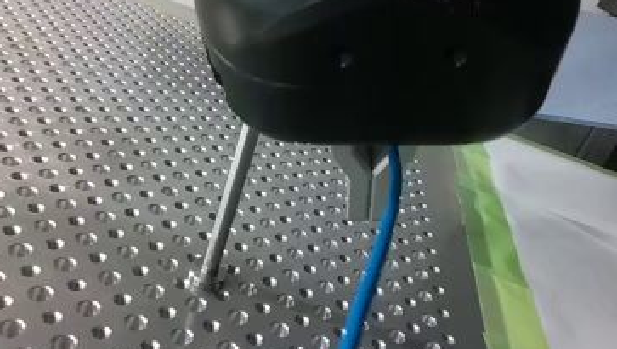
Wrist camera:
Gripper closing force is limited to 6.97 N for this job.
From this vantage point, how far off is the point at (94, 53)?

approx. 43.9 centimetres

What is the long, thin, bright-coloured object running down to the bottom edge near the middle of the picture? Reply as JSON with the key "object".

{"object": "blue cable"}

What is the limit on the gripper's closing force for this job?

The closing force is limited to 6.97 N.

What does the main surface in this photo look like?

It is a grey metal surface covered in rows of small round holes.

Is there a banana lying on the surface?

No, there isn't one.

